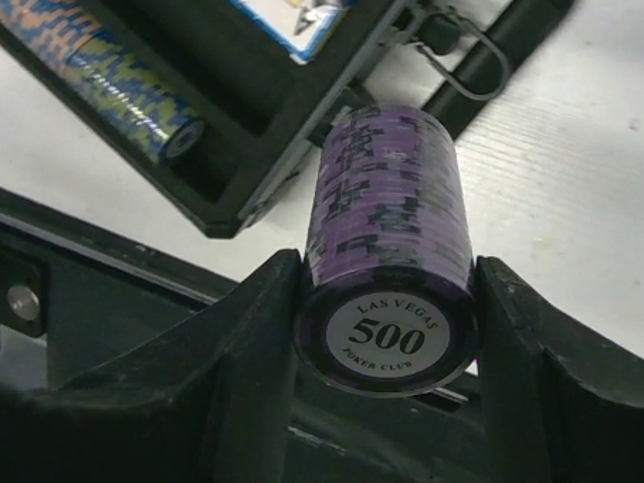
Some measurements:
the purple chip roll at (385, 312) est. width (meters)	0.036
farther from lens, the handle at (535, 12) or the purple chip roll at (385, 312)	handle
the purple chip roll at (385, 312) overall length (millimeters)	75
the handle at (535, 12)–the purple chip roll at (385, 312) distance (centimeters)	20.4
